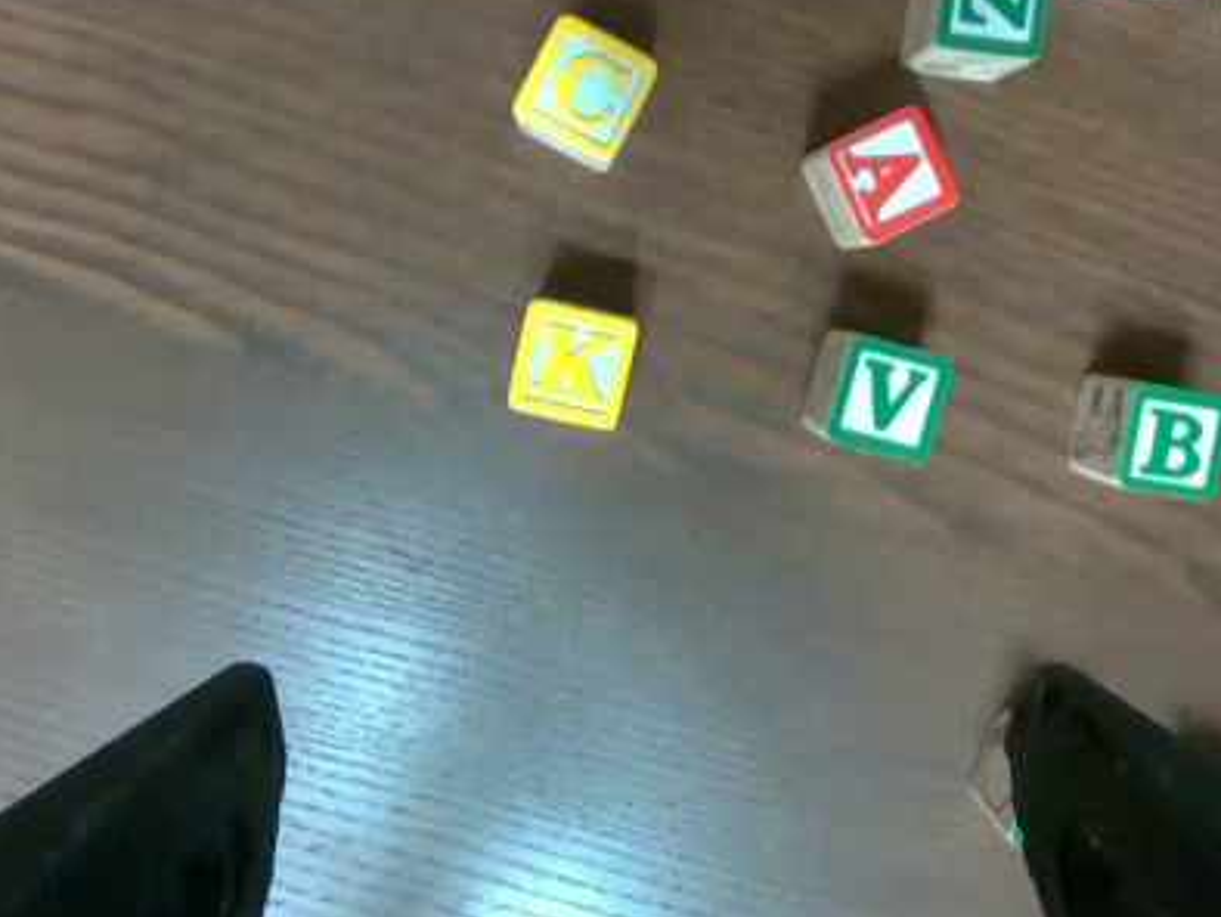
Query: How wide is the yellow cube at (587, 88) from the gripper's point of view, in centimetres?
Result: Approximately 3.0 centimetres.
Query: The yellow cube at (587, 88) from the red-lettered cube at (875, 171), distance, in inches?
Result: Approximately 3.2 inches.
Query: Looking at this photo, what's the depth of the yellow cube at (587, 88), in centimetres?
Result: Approximately 26.5 centimetres.
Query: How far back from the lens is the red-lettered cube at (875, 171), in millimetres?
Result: Approximately 271 millimetres.
